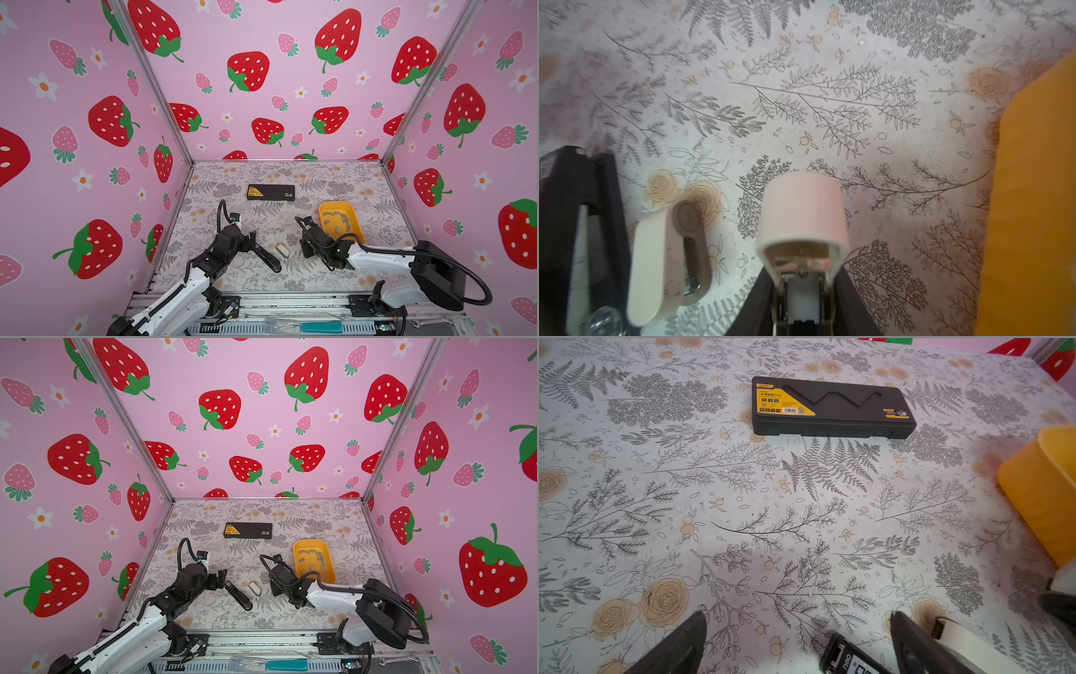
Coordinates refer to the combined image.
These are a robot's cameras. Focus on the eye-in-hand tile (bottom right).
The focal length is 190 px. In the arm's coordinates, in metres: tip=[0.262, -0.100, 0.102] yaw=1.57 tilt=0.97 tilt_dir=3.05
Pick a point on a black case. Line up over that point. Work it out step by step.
Black case: at (829, 407)
Going straight down, the gripper lands at: (785, 623)
Gap right in the picture ≈ 0.054 m
Gap up in the picture ≈ 0.260 m
Picture right, in the arm's axes = (cos(yaw), sin(yaw)) = (cos(1.57), sin(1.57)) = (0.001, 1.000)
Picture up, in the arm's axes = (-sin(yaw), cos(yaw)) = (-1.000, 0.001)
Move = gap right × picture right + gap up × picture up = 0.054 × (0.001, 1.000) + 0.260 × (-1.000, 0.001) = (-0.260, 0.054) m
Target = tip + move = (0.262, -0.100) + (-0.260, 0.054) = (0.002, -0.046) m
Distance to move = √((-0.260)² + 0.054²) = 0.266 m
Already lined up (within 0.02 m)? 0.266 ≥ 0.02, so no
